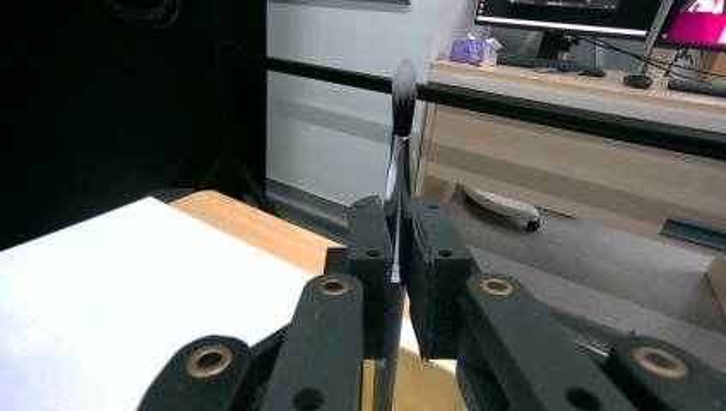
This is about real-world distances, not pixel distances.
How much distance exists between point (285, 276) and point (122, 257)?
18.9 cm

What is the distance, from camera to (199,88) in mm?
1435

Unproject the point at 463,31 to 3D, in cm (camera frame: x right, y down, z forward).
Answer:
(39.2, -67.4, 144.1)

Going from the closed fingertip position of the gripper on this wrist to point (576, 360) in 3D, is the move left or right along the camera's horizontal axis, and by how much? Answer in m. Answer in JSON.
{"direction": "right", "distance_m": 0.021}

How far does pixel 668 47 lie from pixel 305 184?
149.7cm

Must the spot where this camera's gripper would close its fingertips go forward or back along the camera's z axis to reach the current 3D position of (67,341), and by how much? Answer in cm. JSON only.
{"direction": "forward", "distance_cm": 20.6}

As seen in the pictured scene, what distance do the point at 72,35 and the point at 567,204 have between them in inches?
64.11

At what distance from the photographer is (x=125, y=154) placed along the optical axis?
4.241 ft

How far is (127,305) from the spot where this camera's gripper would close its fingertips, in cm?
35.6

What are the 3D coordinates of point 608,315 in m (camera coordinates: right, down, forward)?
(0.881, 0.397, 1.320)

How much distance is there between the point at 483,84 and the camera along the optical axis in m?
1.210

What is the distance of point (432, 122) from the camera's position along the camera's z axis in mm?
1392

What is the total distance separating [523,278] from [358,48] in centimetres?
108.8

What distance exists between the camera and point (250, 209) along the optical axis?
0.579m

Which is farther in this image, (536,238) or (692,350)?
(536,238)

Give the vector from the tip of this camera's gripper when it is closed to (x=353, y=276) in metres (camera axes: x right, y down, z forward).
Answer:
(-0.011, 0.009, -0.033)

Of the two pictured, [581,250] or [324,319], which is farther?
[581,250]

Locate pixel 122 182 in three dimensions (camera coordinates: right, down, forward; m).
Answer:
(-0.852, -0.080, 1.314)

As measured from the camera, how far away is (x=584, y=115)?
2.811 ft

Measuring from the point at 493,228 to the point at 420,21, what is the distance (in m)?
1.014

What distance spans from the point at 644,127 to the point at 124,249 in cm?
98.0

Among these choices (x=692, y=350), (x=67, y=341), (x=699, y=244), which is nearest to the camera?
(x=67, y=341)

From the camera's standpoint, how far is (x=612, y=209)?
3.891 ft

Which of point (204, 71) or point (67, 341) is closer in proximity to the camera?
point (67, 341)

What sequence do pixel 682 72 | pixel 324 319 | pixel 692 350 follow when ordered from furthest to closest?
pixel 682 72 > pixel 692 350 > pixel 324 319

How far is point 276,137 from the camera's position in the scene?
71.02 inches

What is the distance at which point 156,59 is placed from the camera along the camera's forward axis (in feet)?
4.215
